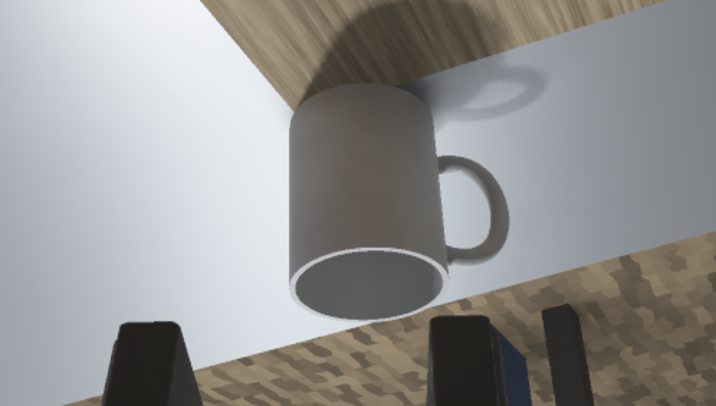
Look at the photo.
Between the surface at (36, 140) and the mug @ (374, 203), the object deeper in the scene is the surface at (36, 140).
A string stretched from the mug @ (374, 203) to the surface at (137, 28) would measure 14.2 centimeters.
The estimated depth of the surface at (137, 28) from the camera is 46.3 centimeters.
